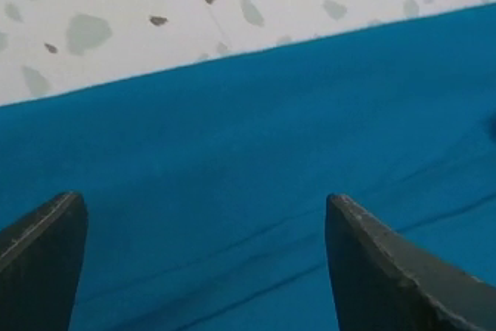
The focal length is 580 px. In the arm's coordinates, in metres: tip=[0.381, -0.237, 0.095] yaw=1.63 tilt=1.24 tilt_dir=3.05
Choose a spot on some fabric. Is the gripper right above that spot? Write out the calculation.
Fabric: pixel (204, 166)
Where the gripper would land: (122, 245)
Gap right in the picture ≈ 0.033 m
Gap up in the picture ≈ 0.034 m
Picture right, in the arm's axes = (cos(yaw), sin(yaw)) = (cos(1.63), sin(1.63)) = (-0.059, 0.998)
Picture up, in the arm's axes = (-sin(yaw), cos(yaw)) = (-0.998, -0.059)
Move = gap right × picture right + gap up × picture up = 0.033 × (-0.059, 0.998) + 0.034 × (-0.998, -0.059) = (-0.036, 0.031) m
Target = tip + move = (0.381, -0.237) + (-0.036, 0.031) = (0.345, -0.206) m
Distance to move = √((-0.036)² + 0.031²) = 0.048 m
Lined up (within 0.02 m)? 0.048 ≥ 0.02, so no
